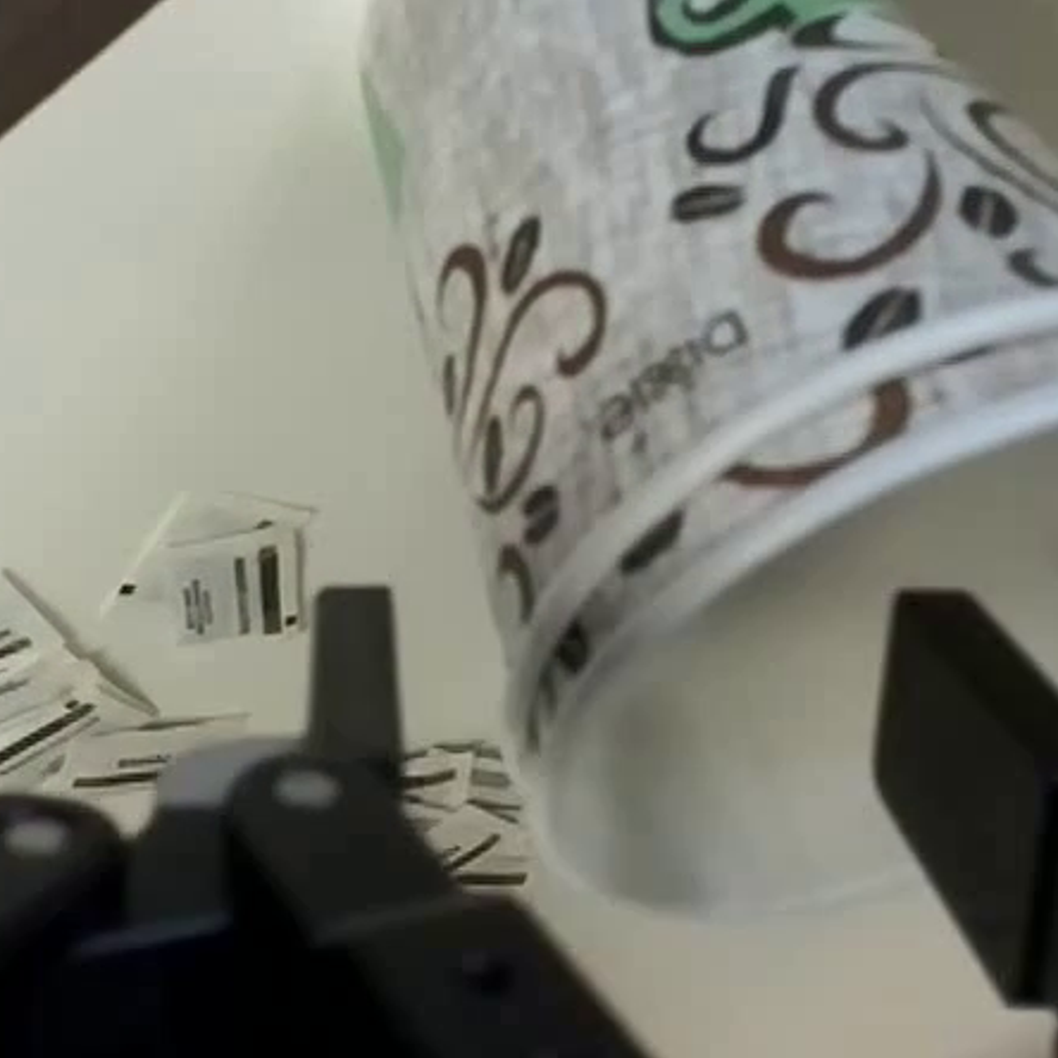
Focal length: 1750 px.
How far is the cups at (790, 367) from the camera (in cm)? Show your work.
Real size ≈ 7.9 cm
Edge pixels: (505, 702), (1010, 109)
Size in the image = √((1010 − 505)² + (702 − 109)²) = 779 px
Distance from the camera = focal length × real size ÷ size in the image = 1750 × 7.9 ÷ 779 = 17.7 cm
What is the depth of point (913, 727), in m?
0.160
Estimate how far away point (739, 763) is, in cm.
19.7
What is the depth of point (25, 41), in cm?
24.8
